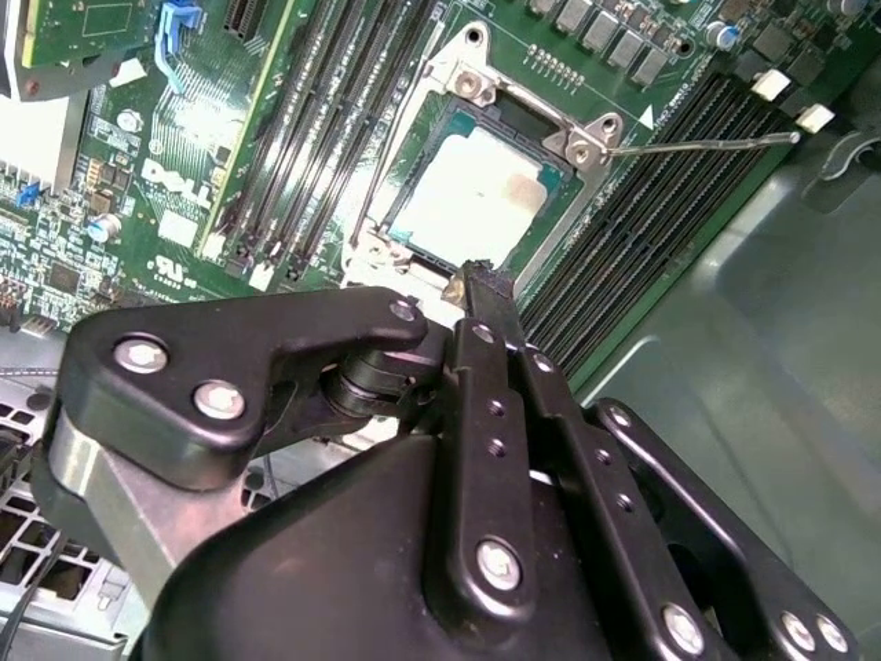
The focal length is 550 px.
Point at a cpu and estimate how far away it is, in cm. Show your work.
Pixel: (468, 200)
Edges: (442, 259), (507, 144)
Span in the image = √((507 − 442)² + (259 − 144)²) = 132 px
Actual span ≈ 4.9 cm
Distance from the camera = focal length × actual span / span in the image = 550 × 4.9 / 132 = 20.4 cm
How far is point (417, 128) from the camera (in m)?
0.191
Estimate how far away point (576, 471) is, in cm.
9.3
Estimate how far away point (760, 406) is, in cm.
16.6
